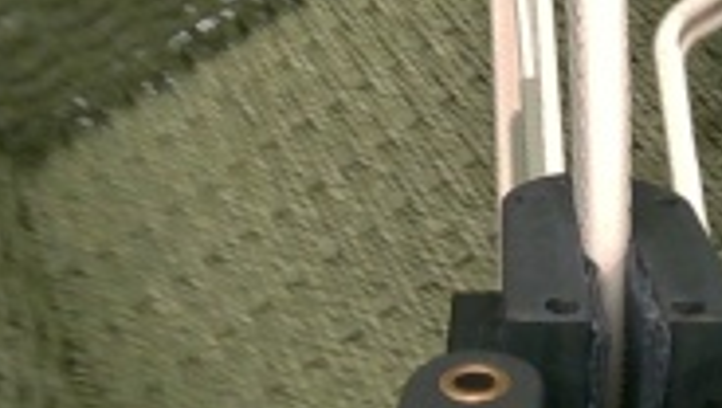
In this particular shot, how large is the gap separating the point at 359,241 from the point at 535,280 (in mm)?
178

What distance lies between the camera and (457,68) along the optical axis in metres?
0.282

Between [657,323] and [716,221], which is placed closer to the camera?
[657,323]

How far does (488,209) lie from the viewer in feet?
0.825

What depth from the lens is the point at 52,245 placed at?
303mm

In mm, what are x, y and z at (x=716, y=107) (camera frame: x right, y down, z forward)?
(106, -29, 241)

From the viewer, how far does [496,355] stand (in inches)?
2.95

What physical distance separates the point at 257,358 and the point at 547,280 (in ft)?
0.591

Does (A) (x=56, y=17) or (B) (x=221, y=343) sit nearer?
(B) (x=221, y=343)

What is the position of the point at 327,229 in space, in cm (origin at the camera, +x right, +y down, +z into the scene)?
(-0.9, 0.8, 26.8)

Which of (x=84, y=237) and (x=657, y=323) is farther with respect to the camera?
(x=84, y=237)

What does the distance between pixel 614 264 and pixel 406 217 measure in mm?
170

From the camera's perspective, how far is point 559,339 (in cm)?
7.8

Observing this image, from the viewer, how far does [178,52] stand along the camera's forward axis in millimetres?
325

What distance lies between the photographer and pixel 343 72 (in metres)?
0.297

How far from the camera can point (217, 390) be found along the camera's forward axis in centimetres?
25.4

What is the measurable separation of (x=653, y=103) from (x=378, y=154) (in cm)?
8.8

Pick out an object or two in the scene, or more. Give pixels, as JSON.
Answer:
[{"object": "white hanger", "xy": [594, 25]}]
